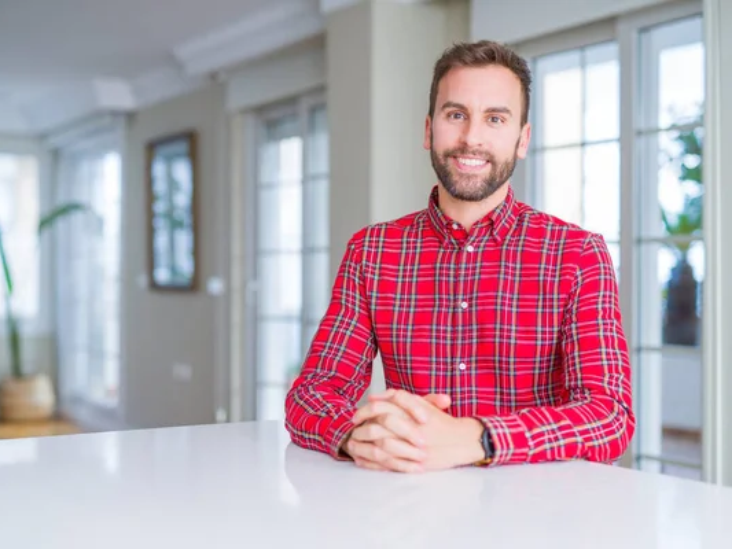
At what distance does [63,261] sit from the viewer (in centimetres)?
902

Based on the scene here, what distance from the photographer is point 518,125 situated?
1.82 metres

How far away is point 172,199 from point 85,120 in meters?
1.75

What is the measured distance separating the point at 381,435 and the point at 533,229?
636mm

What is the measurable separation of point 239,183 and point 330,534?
521cm

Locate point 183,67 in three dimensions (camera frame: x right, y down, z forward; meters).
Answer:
(-1.25, -1.41, 6.49)

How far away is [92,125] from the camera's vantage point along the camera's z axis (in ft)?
26.1

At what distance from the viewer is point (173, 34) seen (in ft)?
19.2

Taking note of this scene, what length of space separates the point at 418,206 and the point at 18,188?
5.85 m

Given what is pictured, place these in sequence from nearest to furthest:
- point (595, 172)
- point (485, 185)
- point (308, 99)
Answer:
point (485, 185), point (595, 172), point (308, 99)

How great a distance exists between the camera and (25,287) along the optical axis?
9.06 meters

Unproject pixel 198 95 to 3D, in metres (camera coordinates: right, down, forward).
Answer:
(-1.16, -1.24, 6.56)

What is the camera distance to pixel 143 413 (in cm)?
719

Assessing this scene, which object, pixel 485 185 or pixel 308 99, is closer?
pixel 485 185

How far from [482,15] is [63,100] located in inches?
206

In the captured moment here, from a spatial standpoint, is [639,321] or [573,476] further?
[639,321]

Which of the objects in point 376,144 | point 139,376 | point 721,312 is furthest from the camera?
point 139,376

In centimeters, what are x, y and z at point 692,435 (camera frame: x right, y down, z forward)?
(241, 119, 697)

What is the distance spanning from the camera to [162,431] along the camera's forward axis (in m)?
1.70

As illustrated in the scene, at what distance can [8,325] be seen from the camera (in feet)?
28.2

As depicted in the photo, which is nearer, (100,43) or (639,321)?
(639,321)

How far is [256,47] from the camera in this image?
5.48 m

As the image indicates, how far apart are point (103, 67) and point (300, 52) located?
85.6 inches
